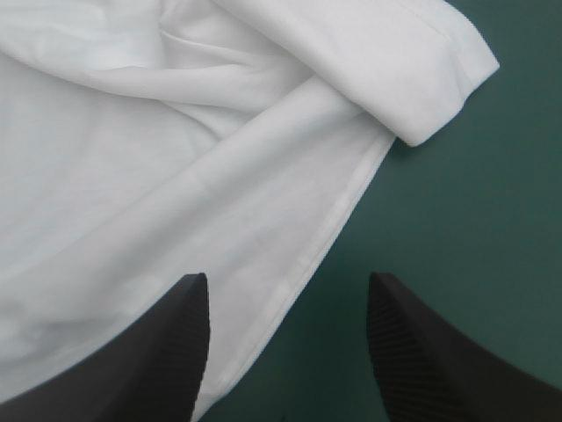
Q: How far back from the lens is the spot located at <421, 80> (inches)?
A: 8.4 in
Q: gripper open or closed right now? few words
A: open, fingers apart
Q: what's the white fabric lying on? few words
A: a dark green surface
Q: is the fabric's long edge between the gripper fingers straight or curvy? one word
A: straight
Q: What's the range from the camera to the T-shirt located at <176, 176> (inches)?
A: 9.4 in
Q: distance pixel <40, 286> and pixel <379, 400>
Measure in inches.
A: 7.1 in
